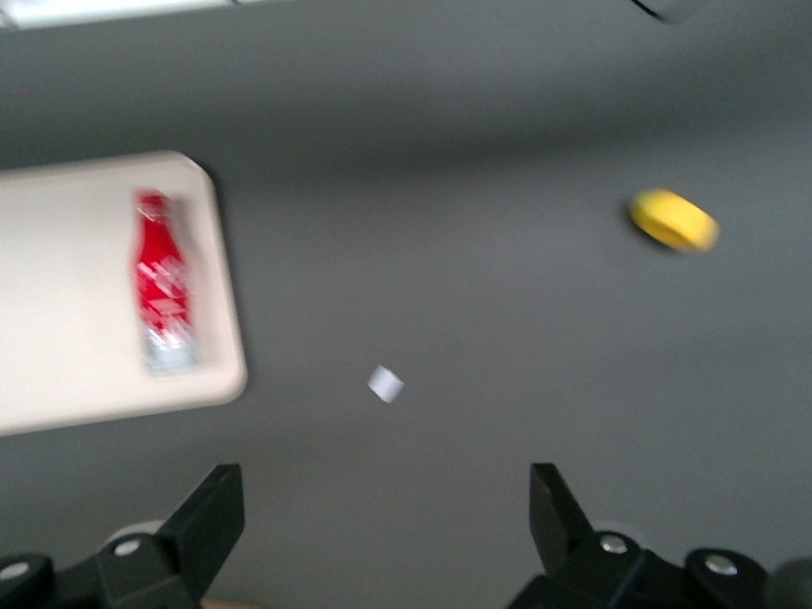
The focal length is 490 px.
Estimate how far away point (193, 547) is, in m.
0.110
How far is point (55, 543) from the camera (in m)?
0.557
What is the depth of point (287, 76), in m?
0.525
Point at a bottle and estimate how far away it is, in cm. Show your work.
Pixel: (161, 272)
Edge pixels: (152, 190), (171, 372)
Apparent size = √((171 - 152)² + (372 - 190)²) = 183 px
Physical size ≈ 20.0 cm
Distance from the camera = focal length · physical size / apparent size = 490 · 20.0 / 183 = 53.6 cm
